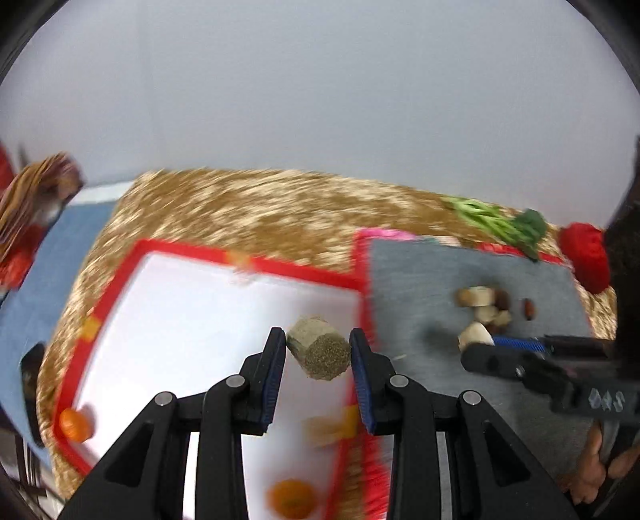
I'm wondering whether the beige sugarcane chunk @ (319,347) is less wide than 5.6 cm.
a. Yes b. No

a

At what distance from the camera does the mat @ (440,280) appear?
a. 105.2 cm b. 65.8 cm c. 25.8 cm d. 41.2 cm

c

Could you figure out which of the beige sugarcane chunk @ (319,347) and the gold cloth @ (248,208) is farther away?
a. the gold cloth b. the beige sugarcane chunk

a

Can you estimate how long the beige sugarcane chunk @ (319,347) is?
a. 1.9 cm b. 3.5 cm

b

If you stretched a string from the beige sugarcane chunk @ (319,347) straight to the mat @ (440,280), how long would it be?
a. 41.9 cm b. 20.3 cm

b

